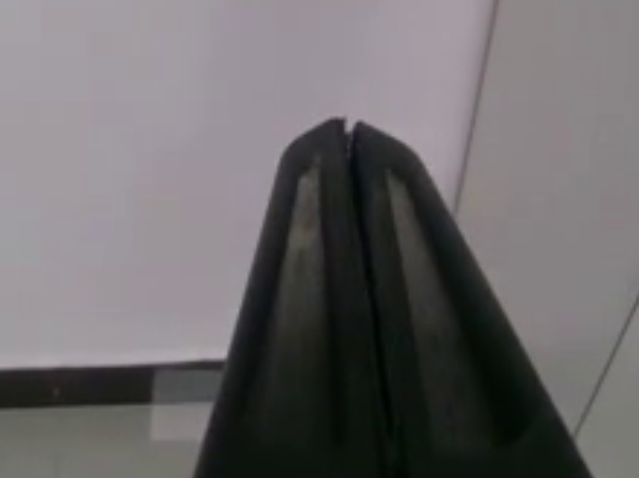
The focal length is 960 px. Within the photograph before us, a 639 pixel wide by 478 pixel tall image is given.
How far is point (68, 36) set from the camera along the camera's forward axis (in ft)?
2.009

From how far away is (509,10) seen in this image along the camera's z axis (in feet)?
1.925

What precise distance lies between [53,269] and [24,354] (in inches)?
4.88

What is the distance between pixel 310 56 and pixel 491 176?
147 mm

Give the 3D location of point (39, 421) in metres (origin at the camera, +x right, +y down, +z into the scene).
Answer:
(-0.273, 0.175, 0.920)

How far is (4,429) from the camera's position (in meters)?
0.911

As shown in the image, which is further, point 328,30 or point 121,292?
point 121,292

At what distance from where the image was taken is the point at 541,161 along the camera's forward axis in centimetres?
55.2

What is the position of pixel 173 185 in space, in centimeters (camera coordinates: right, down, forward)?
(-11.3, -4.2, 72.2)

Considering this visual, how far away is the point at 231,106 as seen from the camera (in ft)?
2.187

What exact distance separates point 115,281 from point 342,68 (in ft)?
0.933

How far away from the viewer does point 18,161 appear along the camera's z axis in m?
0.690

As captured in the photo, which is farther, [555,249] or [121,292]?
[121,292]

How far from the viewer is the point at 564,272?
52.5cm

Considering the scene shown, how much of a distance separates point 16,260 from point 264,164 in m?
0.226

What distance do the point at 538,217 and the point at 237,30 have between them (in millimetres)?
225

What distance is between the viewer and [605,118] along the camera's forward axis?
45.5cm

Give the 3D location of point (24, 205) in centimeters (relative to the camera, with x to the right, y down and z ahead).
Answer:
(-22.8, -2.7, 72.5)

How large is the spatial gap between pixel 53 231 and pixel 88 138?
0.106 metres

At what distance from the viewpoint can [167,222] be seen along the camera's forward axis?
2.472 ft
